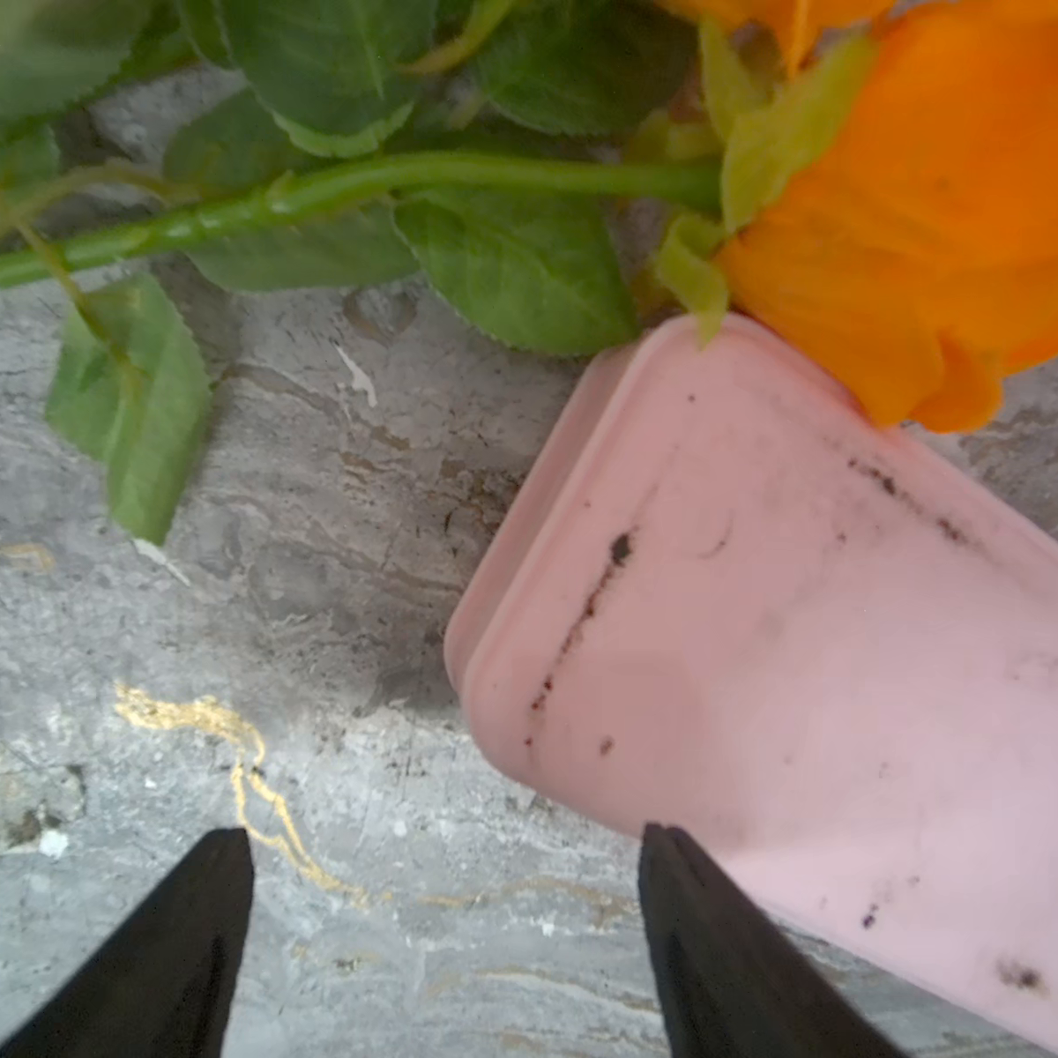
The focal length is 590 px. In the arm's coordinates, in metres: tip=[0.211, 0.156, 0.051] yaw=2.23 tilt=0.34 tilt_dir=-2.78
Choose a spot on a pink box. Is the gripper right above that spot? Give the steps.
Pink box: at (775, 644)
Spot straight below the gripper: (434, 723)
Offset right in the image: about 0.063 m
Offset up in the image: about 0.026 m
Image right, in the arm's axes = (cos(yaw), sin(yaw)) = (cos(2.23), sin(2.23)) = (-0.612, 0.790)
Image up, in the arm's axes = (-sin(yaw), cos(yaw)) = (-0.790, -0.612)
Move = offset right * image right + offset up * image up = 0.063 * (-0.612, 0.790) + 0.026 * (-0.790, -0.612) = (-0.059, 0.034) m
Goal = tip + move = (0.211, 0.156) + (-0.059, 0.034) = (0.152, 0.190) m
Length of the move = sqrt((-0.059)^2 + 0.034^2) = 0.068 m
Lined up (within 0.02 m)? 0.068 >= 0.02, so no
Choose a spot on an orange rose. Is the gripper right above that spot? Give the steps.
Orange rose: at (1022, 182)
Spot straight below the gripper: (434, 723)
Offset right in the image: about 0.072 m
Offset up in the image: about 0.093 m
Image right, in the arm's axes = (cos(yaw), sin(yaw)) = (cos(2.23), sin(2.23)) = (-0.612, 0.790)
Image up, in the arm's axes = (-sin(yaw), cos(yaw)) = (-0.790, -0.612)
Move = offset right * image right + offset up * image up = 0.072 * (-0.612, 0.790) + 0.093 * (-0.790, -0.612) = (-0.118, 0.000) m
Goal = tip + move = (0.211, 0.156) + (-0.118, 0.000) = (0.093, 0.156) m
Length of the move = sqrt((-0.118)^2 + 0.000^2) = 0.118 m
Lined up (within 0.02 m)? 0.118 >= 0.02, so no
